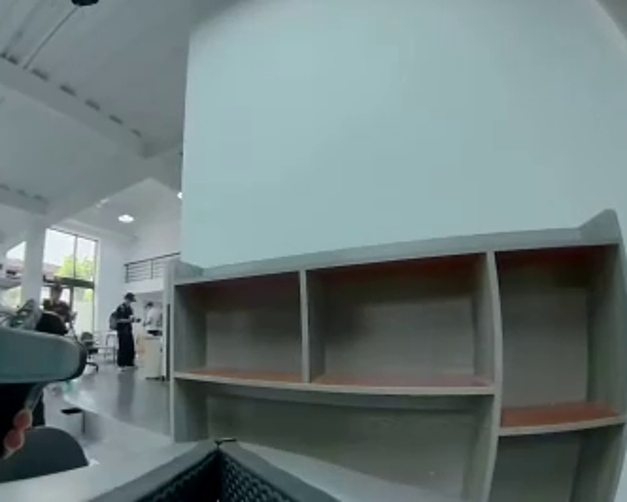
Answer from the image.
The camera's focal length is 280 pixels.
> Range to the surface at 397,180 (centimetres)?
65.5 centimetres.
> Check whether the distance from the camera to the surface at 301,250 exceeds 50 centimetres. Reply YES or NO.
YES.
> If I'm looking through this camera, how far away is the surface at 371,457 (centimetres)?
52.0 centimetres.
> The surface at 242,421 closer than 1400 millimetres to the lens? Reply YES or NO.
YES.
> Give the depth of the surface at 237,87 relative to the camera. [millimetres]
853 millimetres.
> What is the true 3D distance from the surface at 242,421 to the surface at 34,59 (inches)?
93.7 inches.
